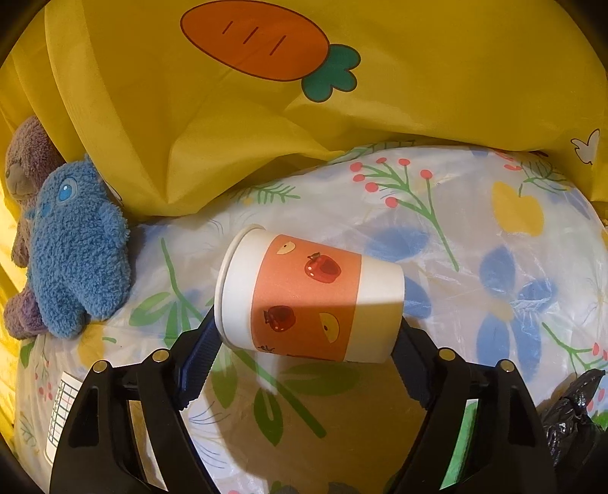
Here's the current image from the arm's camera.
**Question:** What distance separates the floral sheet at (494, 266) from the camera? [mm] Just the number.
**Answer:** 127

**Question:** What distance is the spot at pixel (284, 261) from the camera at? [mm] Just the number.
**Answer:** 93

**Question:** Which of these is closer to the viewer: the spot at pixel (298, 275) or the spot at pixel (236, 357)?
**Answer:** spot at pixel (298, 275)

